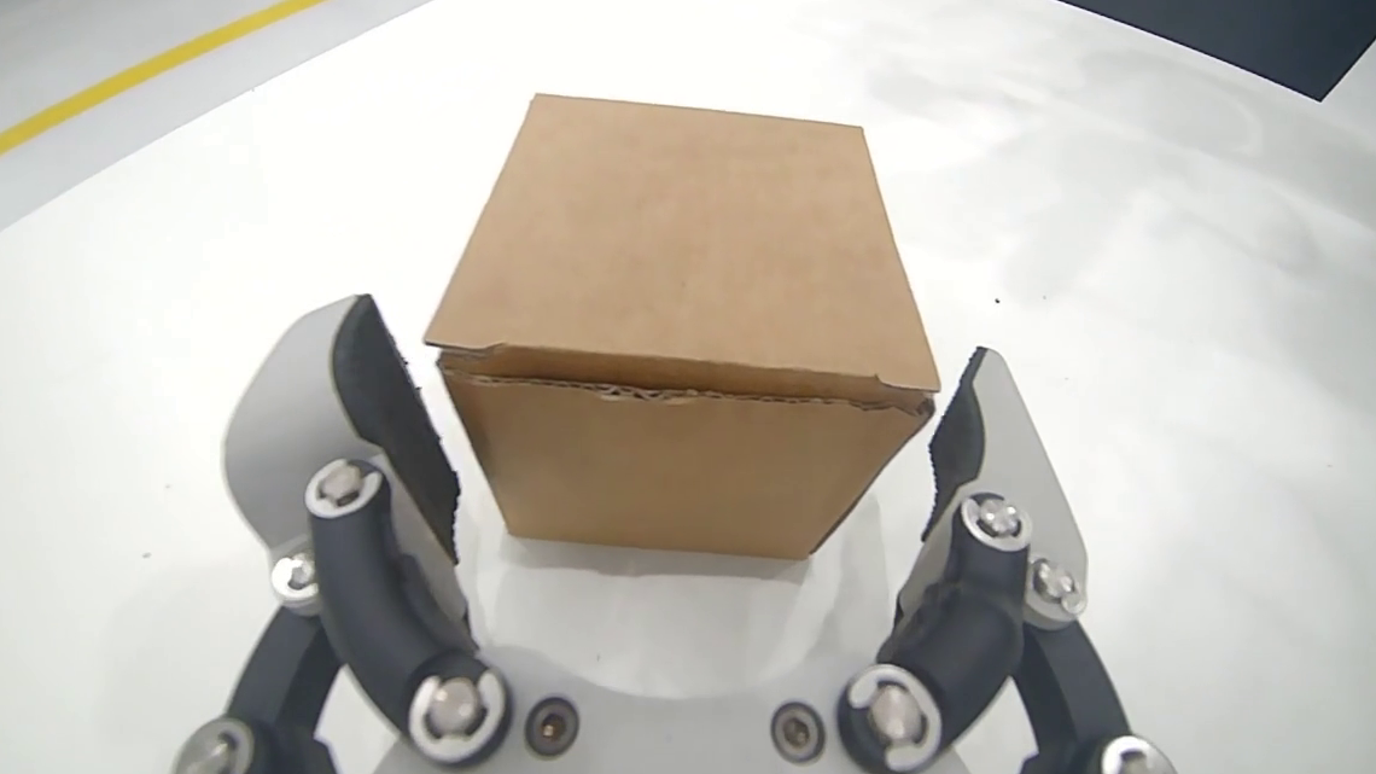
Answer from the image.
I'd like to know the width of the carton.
3.3 inches.
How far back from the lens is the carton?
3.8 inches.
